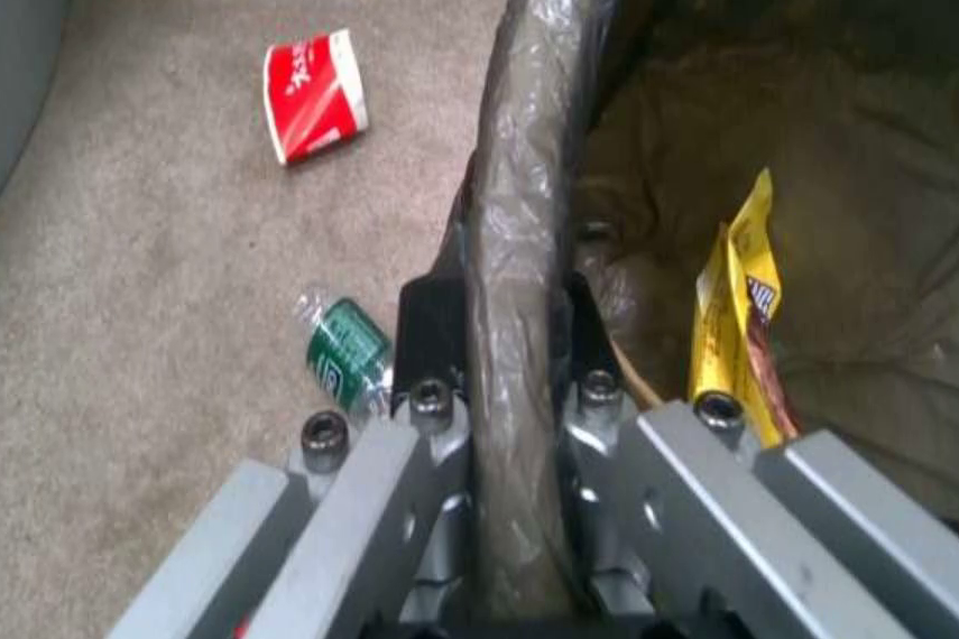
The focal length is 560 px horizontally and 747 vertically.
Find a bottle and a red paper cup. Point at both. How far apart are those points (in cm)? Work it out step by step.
Bottle: pixel (349, 352), depth ≈ 45.4 cm
Red paper cup: pixel (315, 109), depth ≈ 62.0 cm
Offset across the image ≈ 19.1 cm
Depth offset = 62.0 - 45.4 = 16.6 cm
Total distance = √(offset across the image² + depth offset²) = √(19.1² + 16.6²) = 25.3 cm
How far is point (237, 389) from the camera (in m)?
0.495
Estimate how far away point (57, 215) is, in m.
0.564
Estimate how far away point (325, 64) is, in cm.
63.1
